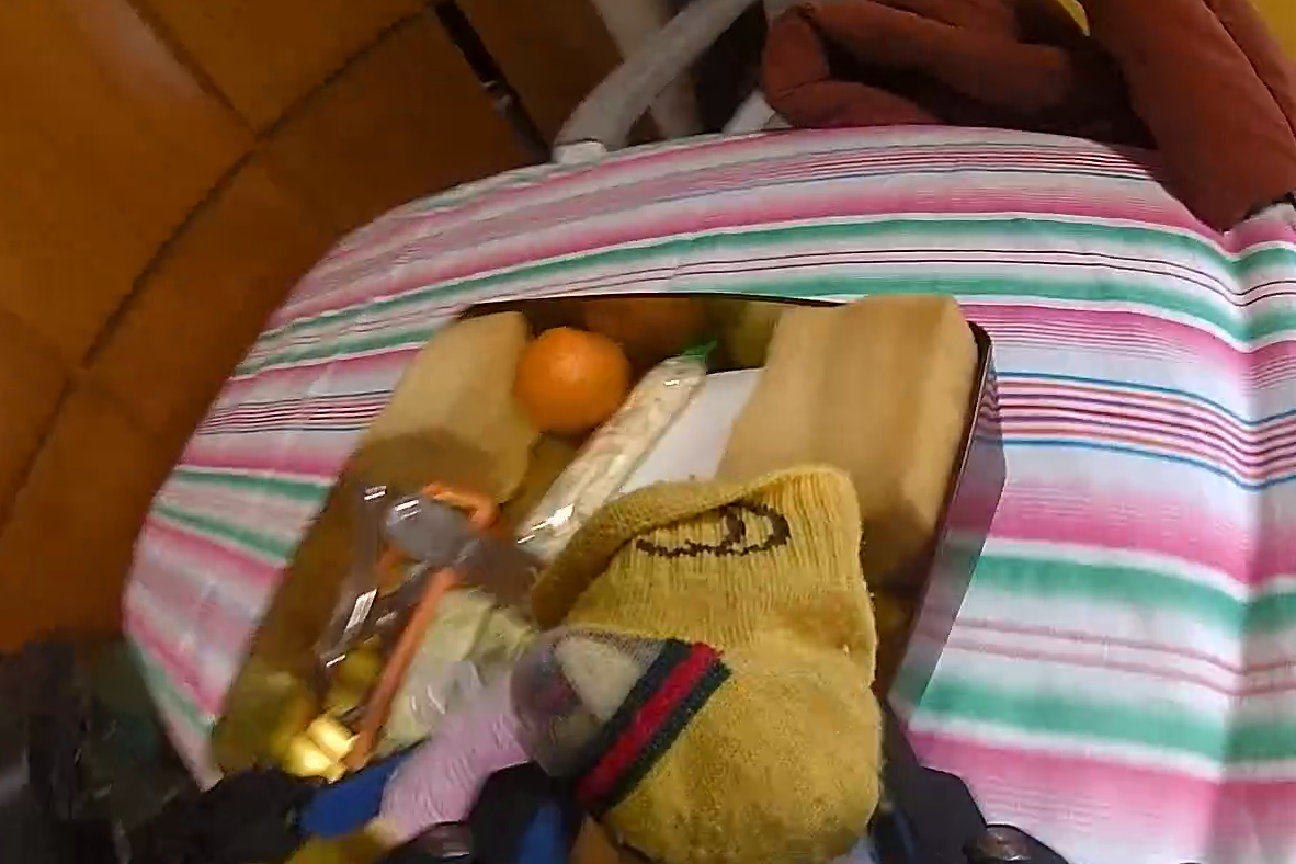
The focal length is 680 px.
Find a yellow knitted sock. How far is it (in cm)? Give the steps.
Pixel: (736, 645)
Edge pixels: (516, 697), (875, 678)
Size in the image = √((875 − 516)² + (697 − 678)²) = 360 px
Physical size ≈ 5.2 cm
Distance from the camera = focal length × physical size ÷ size in the image = 680 × 5.2 ÷ 360 = 9.8 cm
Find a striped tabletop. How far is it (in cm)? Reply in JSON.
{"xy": [1163, 447], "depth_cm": 20.4}
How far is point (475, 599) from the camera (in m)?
0.240
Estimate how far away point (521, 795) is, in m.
0.089
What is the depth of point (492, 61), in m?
0.882
